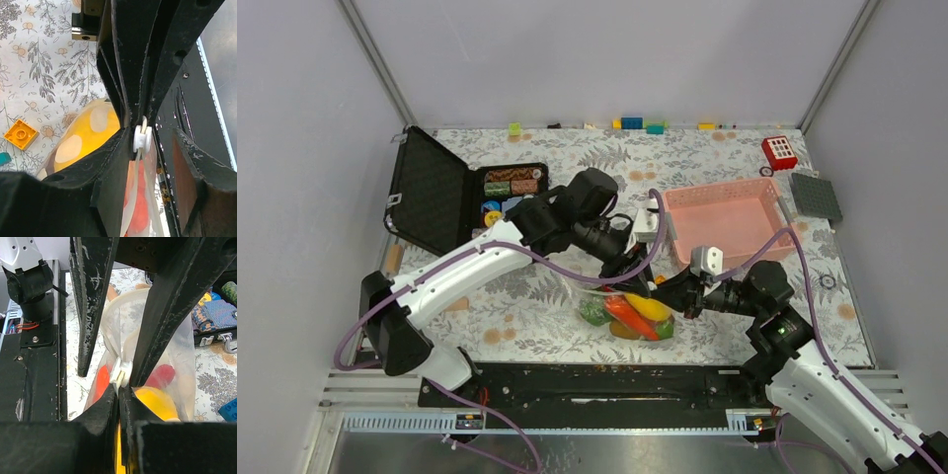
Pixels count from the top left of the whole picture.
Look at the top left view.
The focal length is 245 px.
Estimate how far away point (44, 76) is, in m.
0.386
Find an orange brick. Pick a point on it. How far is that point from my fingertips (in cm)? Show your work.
Where the fingertips would meet: pixel (150, 134), depth ≈ 14.9 cm
Orange brick: pixel (20, 134), depth ≈ 34.9 cm
Ahead = object depth - fingertip depth = 34.9 - 14.9 = 20.0 cm
Right of the fingertips ≈ -18.9 cm
Down from the fingertips ≈ 2.6 cm
Total distance = √(ahead² + right² + down²) = √(20.0² + (-18.9)² + 2.6²) = 27.6 cm
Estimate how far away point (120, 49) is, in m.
0.121
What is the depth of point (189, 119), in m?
0.430
